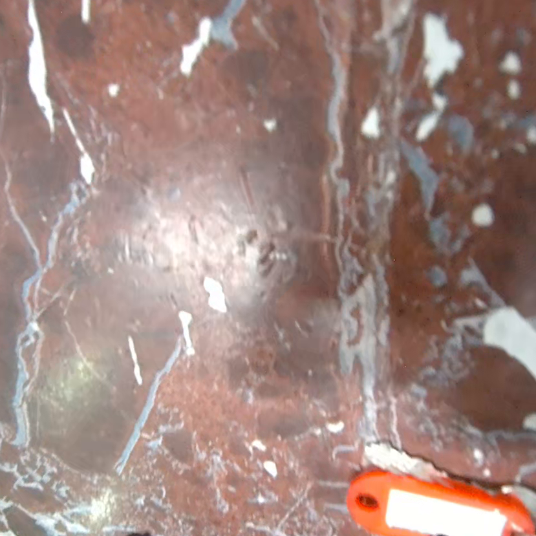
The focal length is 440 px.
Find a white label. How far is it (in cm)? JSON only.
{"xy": [412, 513], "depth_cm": 12.3}
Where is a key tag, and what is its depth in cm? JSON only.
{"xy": [507, 523], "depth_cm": 11.5}
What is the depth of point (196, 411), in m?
0.130
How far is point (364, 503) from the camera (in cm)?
12.8
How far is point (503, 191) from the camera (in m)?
0.083
